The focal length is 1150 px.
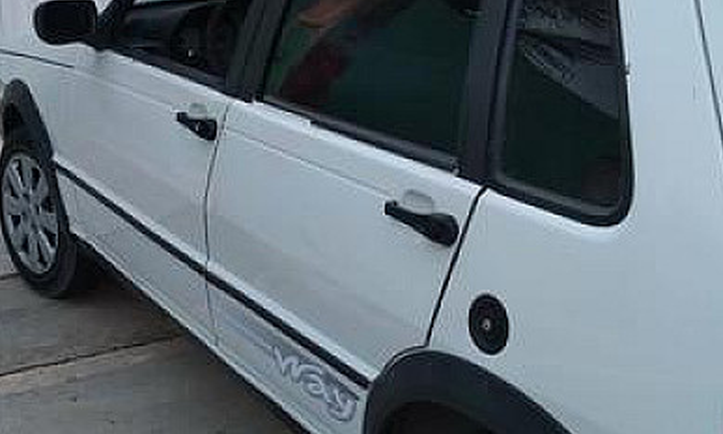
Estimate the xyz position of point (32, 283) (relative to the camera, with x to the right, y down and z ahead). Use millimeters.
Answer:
(-1241, 248, 4357)

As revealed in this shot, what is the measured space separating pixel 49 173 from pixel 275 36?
1.50 m

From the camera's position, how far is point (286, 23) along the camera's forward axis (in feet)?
9.26

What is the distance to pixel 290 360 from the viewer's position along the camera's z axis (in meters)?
2.78

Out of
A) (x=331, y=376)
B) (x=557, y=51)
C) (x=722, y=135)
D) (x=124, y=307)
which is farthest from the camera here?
(x=124, y=307)

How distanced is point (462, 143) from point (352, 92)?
1.57 feet

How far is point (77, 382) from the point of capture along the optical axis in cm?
378

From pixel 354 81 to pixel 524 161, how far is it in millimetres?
639

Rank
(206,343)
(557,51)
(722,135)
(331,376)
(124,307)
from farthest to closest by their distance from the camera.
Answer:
(124,307) > (206,343) > (331,376) > (557,51) > (722,135)

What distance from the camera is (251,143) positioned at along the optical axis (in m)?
2.80

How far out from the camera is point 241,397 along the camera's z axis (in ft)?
12.2

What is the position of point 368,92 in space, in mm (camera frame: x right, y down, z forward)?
(17, -278, 2556)

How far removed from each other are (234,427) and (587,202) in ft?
6.18

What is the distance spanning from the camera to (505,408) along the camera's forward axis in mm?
2042

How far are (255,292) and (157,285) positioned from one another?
67 cm

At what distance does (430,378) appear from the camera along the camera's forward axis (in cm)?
221

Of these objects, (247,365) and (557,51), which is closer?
(557,51)

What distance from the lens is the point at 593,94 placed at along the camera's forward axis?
197 cm

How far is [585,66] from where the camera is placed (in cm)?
199

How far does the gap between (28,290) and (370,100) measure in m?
2.36

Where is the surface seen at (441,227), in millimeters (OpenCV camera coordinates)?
(152, 19, 2175)

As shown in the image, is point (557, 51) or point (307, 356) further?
point (307, 356)
